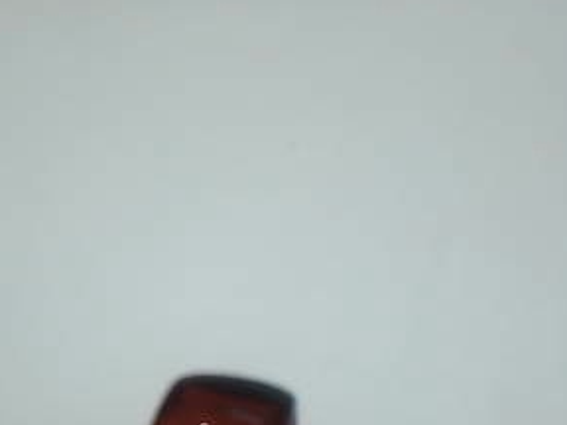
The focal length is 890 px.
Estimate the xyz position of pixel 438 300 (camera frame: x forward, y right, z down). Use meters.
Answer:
(0.150, 0.026, 0.015)

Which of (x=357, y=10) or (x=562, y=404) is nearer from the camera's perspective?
(x=562, y=404)

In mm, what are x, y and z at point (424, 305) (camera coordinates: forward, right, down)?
(150, 23, 16)

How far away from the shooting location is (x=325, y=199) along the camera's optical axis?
16.7 cm

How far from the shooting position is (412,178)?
0.551 ft

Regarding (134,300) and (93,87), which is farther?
(93,87)

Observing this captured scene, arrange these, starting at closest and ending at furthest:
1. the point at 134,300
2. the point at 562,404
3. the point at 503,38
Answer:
the point at 562,404 < the point at 134,300 < the point at 503,38

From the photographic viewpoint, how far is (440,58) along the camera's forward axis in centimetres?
18.7

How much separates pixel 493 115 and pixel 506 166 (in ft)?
0.043

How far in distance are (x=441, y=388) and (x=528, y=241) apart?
0.107 feet

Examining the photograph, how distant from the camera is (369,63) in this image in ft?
0.619

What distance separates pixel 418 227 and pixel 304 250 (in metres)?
0.021

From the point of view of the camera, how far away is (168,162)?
0.177 meters

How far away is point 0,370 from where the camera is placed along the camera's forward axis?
15.0cm

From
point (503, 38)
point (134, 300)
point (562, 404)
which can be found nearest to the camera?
point (562, 404)

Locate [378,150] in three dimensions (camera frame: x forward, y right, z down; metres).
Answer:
(0.173, 0.018, -0.012)

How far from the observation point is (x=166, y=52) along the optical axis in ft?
0.650

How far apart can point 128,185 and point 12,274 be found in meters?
0.028

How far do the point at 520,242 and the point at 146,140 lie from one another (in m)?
0.076

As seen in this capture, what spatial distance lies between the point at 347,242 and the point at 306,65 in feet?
0.156

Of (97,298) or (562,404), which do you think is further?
(97,298)

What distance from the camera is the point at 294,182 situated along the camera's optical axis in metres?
0.170

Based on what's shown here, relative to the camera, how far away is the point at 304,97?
184 millimetres
